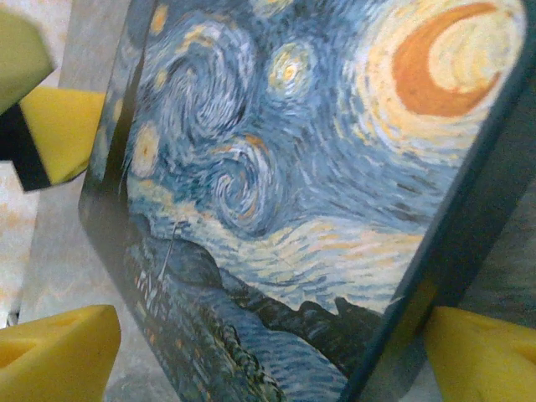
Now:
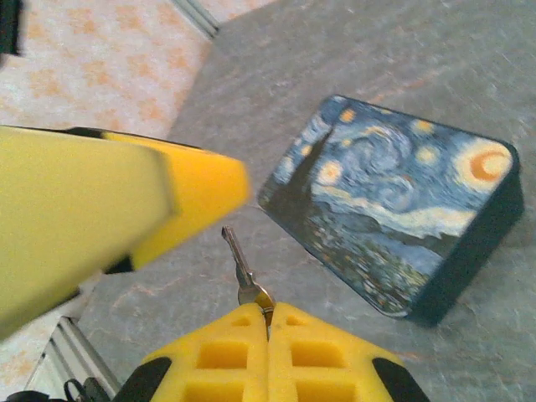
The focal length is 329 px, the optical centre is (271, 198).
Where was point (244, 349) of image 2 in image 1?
moved
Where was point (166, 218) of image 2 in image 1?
moved
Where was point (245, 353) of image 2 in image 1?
moved
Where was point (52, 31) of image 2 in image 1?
out of view
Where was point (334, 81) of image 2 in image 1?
out of view
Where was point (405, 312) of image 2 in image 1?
out of view
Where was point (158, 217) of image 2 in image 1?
moved
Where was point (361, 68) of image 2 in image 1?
out of view
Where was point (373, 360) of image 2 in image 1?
on the gripper
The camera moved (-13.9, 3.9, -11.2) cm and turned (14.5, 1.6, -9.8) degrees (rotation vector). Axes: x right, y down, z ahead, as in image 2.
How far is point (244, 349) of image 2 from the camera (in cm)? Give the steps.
In image 1: it moved, so can't triangulate
Depth by eye ≈ 7.2 cm
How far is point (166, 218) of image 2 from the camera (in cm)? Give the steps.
In image 1: it moved, so can't triangulate
Depth by eye ≈ 6.3 cm
